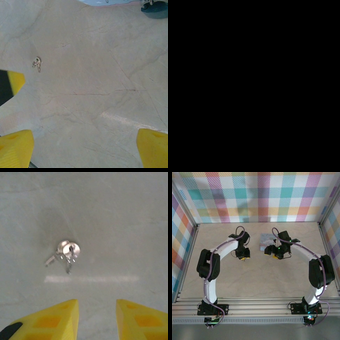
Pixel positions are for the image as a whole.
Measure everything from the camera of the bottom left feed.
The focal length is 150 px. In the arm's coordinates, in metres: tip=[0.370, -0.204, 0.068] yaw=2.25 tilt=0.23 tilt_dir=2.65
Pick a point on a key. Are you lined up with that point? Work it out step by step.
Key: pixel (67, 251)
Where the gripper would land: (86, 272)
Error right in the image: about -0.015 m
Error up in the image: about 0.023 m
Image right, in the arm's axes = (cos(yaw), sin(yaw)) = (cos(2.25), sin(2.25)) = (-0.628, 0.778)
Image up, in the arm's axes = (-sin(yaw), cos(yaw)) = (-0.778, -0.628)
Move = error right * image right + error up * image up = -0.015 * (-0.628, 0.778) + 0.023 * (-0.778, -0.628) = (-0.008, -0.026) m
New position = tip + move = (0.370, -0.204) + (-0.008, -0.026) = (0.362, -0.230) m
Length of the move = sqrt((-0.008)^2 + (-0.026)^2) = 0.027 m
Lined up (within 0.02 m)? 0.027 >= 0.02, so no
